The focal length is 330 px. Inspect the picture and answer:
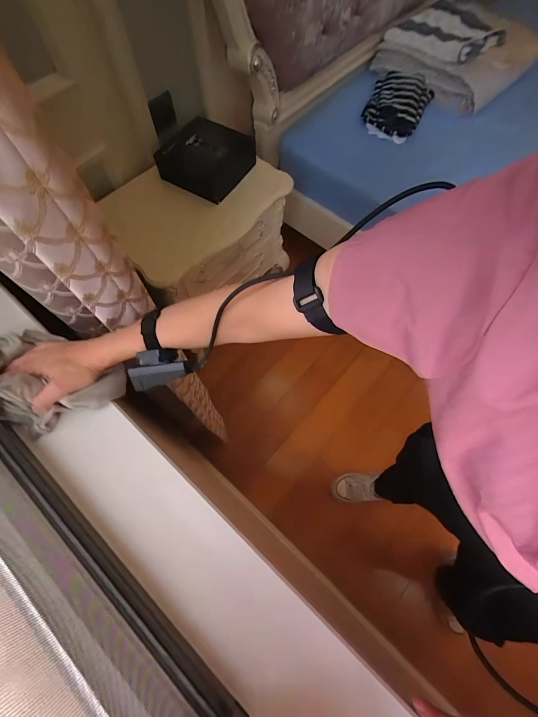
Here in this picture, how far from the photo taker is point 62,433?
0.42m

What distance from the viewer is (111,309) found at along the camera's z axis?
17.99 inches

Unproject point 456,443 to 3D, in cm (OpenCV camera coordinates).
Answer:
(15.0, 6.8, 26.1)

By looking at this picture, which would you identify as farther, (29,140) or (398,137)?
(398,137)

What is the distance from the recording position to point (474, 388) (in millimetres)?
199

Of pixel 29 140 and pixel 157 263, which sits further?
pixel 157 263

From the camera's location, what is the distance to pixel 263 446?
4.712 ft

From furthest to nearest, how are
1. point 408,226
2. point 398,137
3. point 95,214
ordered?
point 398,137
point 95,214
point 408,226

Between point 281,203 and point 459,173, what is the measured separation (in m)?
1.00

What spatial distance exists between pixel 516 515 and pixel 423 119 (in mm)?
1531

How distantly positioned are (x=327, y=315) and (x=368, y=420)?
50.20 inches

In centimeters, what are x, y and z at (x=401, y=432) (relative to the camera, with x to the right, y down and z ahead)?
(57.6, 32.3, 142.2)

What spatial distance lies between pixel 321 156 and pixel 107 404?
50.12 inches

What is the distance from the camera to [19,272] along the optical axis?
39.8 cm

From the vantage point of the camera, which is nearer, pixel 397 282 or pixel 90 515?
pixel 397 282

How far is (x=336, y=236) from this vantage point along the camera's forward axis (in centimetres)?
150.7

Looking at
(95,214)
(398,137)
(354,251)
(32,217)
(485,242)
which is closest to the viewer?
(485,242)

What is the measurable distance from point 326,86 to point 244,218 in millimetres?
870

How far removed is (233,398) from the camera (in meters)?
1.43

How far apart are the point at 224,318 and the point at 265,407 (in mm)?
1120

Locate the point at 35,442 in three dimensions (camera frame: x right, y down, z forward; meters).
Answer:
(-0.297, 0.107, 0.416)

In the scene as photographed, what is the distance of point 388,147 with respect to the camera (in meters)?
1.27

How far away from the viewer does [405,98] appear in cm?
125.3
